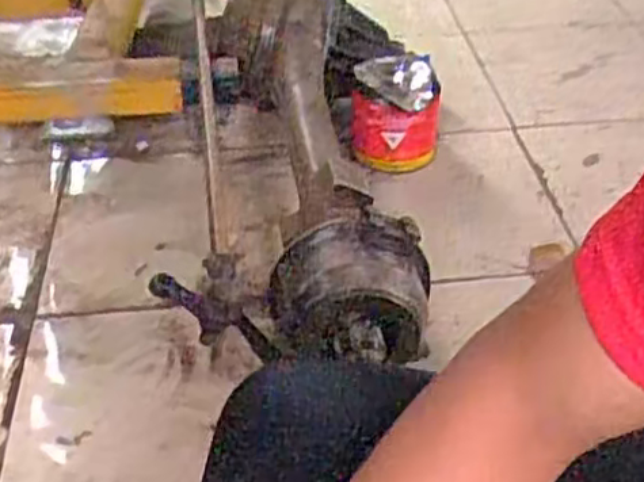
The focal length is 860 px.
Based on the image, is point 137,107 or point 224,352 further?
point 137,107

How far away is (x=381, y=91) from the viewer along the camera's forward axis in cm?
138.8

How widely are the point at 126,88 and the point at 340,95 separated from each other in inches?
13.90

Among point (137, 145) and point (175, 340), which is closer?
point (175, 340)

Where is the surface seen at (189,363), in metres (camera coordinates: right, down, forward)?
(-0.177, 0.164, 1.162)

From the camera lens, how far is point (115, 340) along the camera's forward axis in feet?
3.939

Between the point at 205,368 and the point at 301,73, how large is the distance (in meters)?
0.483

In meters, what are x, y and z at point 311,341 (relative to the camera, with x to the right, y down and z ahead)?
(-0.012, 0.116, 0.991)

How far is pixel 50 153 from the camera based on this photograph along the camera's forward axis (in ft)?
5.061

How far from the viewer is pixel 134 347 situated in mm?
1188

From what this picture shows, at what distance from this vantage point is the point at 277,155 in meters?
1.488

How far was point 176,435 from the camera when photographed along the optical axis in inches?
42.68

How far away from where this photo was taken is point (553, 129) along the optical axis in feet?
5.007

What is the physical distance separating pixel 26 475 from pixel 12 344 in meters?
0.224

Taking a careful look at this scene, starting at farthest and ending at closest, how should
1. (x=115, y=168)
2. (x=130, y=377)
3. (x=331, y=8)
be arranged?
(x=115, y=168), (x=331, y=8), (x=130, y=377)

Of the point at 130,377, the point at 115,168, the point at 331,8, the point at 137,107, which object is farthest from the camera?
the point at 115,168

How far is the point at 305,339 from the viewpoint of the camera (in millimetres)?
990

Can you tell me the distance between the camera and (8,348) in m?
1.186

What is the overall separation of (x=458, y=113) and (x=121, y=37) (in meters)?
0.661

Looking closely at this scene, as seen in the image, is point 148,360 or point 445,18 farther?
point 445,18

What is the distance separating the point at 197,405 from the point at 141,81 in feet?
1.908

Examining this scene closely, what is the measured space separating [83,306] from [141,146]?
16.61 inches

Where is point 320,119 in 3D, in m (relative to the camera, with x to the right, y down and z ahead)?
(-0.002, -0.188, 1.337)
